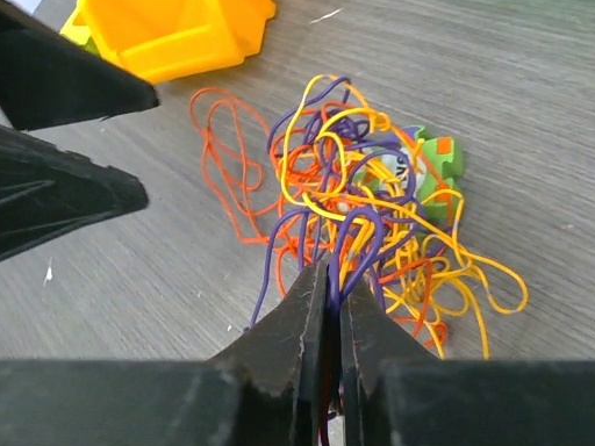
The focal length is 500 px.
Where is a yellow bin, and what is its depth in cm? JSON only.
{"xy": [177, 5], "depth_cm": 42.2}
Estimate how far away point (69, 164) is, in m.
0.191
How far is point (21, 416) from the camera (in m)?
0.032
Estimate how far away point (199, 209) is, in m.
0.340
